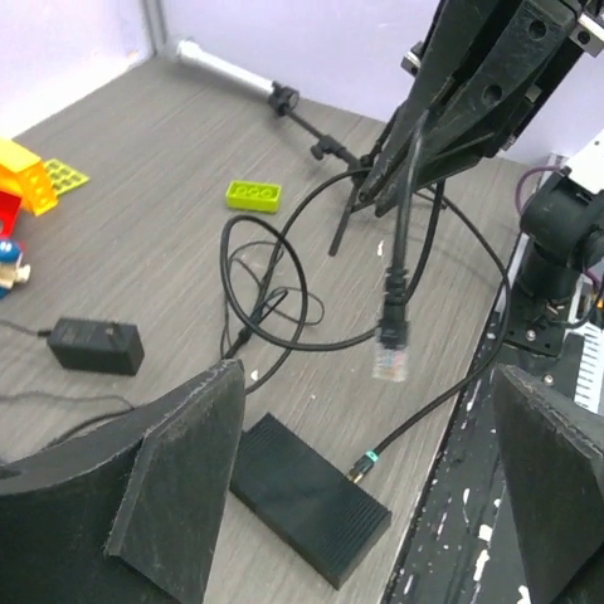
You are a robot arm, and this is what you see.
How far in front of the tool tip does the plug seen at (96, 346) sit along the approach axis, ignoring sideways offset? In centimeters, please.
20.3
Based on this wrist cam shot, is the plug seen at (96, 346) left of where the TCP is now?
Yes
